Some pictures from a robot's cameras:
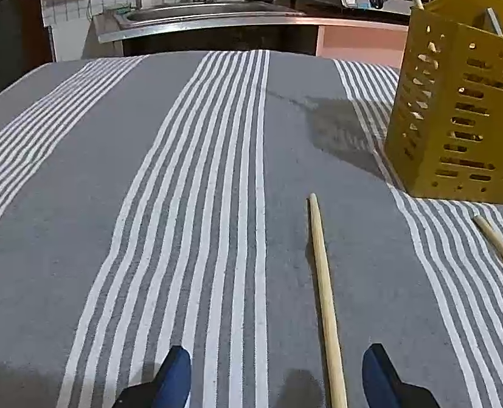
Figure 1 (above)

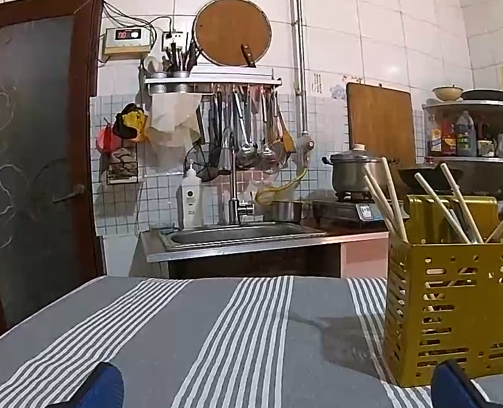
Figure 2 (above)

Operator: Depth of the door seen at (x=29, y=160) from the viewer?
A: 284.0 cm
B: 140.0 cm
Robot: B: 140.0 cm
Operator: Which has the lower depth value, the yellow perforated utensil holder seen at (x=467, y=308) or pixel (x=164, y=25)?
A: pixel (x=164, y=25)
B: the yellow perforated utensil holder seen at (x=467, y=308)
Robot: B: the yellow perforated utensil holder seen at (x=467, y=308)
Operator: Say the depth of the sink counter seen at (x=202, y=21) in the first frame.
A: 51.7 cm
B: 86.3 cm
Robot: B: 86.3 cm
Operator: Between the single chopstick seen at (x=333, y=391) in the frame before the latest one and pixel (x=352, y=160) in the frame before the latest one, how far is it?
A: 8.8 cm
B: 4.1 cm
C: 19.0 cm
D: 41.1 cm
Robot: C: 19.0 cm
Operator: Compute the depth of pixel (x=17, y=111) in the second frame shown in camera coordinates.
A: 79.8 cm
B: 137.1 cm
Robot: B: 137.1 cm
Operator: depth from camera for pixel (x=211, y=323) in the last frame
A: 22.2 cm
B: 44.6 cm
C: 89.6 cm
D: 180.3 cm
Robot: B: 44.6 cm
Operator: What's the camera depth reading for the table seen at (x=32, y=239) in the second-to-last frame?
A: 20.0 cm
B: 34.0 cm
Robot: A: 20.0 cm
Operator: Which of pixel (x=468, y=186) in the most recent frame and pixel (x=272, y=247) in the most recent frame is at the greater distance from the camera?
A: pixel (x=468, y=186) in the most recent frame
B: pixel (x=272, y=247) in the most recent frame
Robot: A: pixel (x=468, y=186) in the most recent frame
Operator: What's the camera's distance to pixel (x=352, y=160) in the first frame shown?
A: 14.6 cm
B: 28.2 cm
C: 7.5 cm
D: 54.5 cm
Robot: B: 28.2 cm
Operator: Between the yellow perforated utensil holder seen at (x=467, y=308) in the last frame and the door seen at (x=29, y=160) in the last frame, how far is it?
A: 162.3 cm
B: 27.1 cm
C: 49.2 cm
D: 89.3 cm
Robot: A: 162.3 cm
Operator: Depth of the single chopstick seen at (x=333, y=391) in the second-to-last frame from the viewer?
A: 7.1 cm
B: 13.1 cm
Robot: B: 13.1 cm
